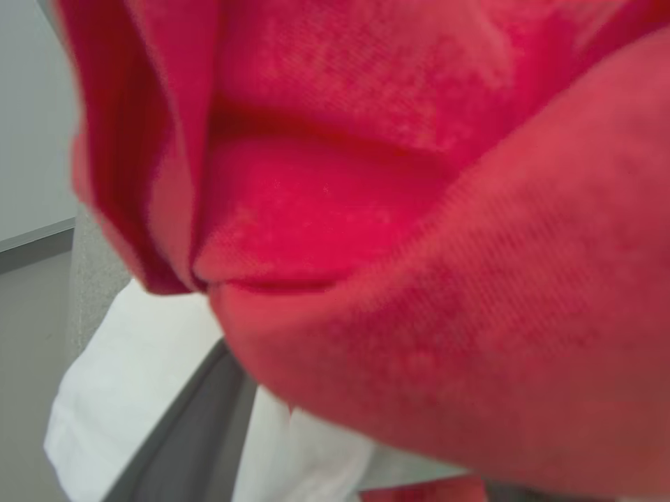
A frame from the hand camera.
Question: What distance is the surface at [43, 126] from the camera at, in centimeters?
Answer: 50.8

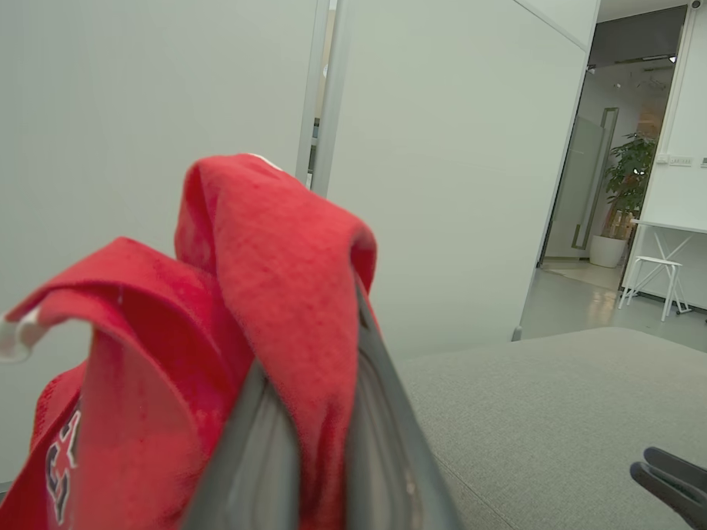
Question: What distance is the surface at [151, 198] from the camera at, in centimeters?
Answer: 66.2

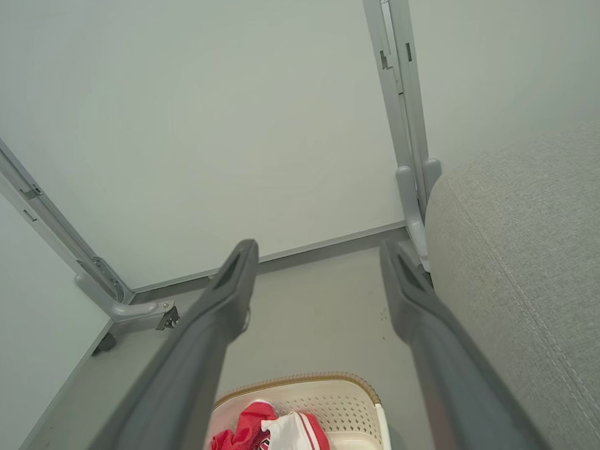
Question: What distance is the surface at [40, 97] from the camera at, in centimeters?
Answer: 77.9

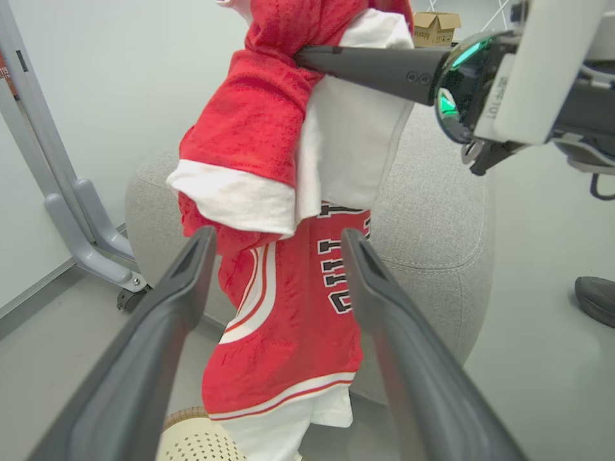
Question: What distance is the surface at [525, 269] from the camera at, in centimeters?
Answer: 81.7

